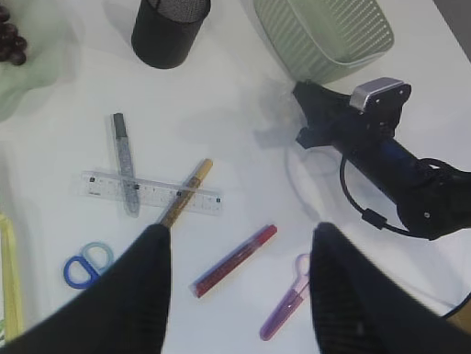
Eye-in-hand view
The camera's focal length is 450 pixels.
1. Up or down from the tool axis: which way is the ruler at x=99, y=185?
down
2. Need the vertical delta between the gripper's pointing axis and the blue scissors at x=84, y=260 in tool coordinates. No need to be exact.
22 cm down
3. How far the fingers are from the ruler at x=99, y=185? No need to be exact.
43 cm
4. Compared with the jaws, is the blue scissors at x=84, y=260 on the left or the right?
left
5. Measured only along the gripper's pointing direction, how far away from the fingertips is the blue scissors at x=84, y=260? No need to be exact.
30 cm
